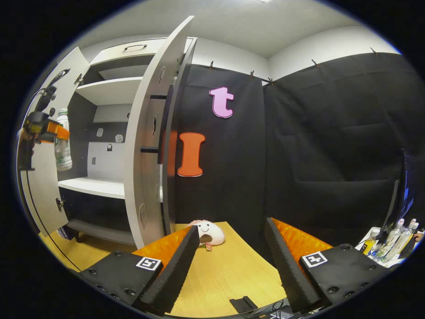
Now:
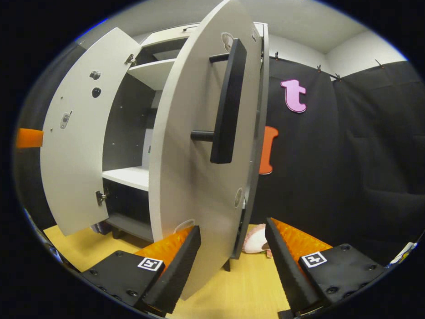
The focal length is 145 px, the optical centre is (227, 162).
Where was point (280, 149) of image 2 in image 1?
[208, 152]
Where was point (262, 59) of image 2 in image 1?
[176, 77]
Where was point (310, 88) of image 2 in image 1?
[238, 94]
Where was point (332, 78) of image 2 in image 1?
[264, 82]
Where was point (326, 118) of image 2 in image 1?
[253, 120]
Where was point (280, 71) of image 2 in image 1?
[211, 80]
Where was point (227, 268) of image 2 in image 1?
hidden
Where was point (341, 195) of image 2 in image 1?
[274, 189]
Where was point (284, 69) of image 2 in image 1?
[215, 78]
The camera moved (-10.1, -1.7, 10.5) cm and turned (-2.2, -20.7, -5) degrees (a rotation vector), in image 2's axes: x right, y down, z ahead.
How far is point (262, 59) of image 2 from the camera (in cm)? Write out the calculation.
Match in image 1: (176, 77)
Lens distortion: too large to triangulate
Estimated depth ≈ 31.7 cm
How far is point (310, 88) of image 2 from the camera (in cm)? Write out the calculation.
Match in image 1: (238, 94)
Lens distortion: too large to triangulate
Estimated depth ≈ 78.9 cm
